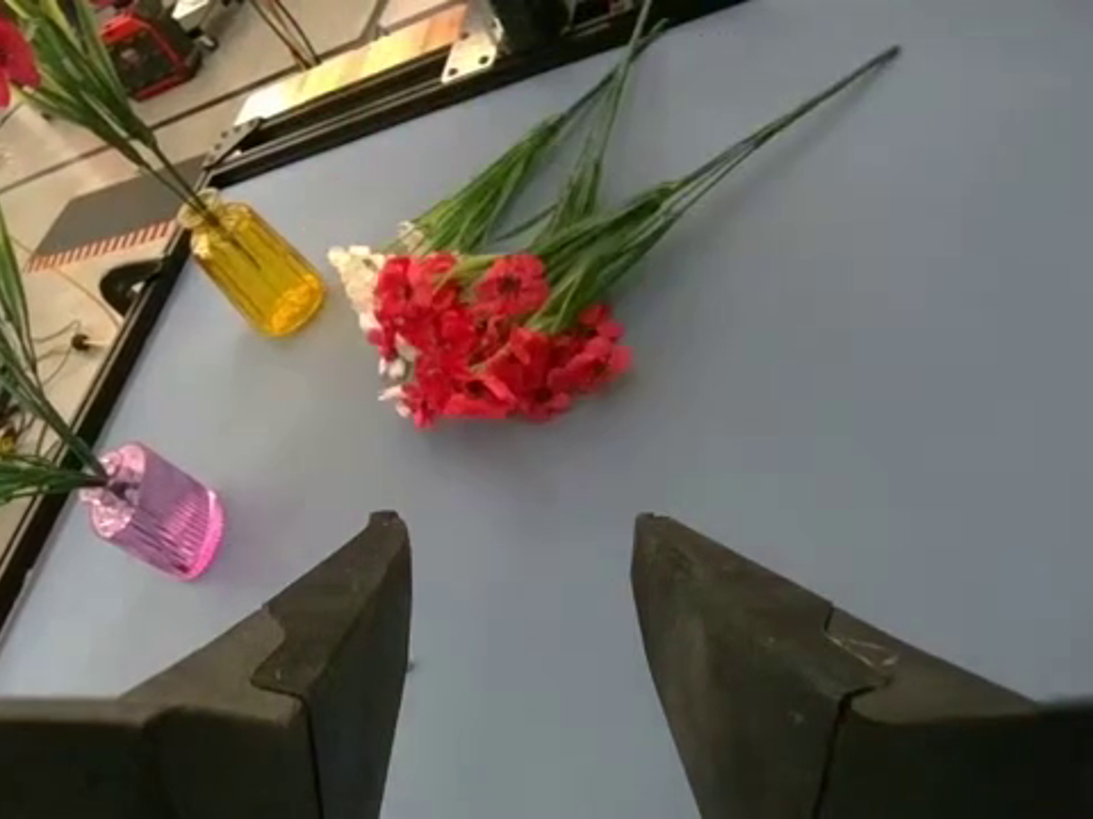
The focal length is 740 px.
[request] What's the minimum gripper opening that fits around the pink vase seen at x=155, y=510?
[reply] roughly 7.6 cm
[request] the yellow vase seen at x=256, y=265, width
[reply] Somewhere near 5.6 cm.
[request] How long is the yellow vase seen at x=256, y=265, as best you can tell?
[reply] Maybe 10.6 cm.
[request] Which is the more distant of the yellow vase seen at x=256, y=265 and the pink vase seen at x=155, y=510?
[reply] I think the yellow vase.
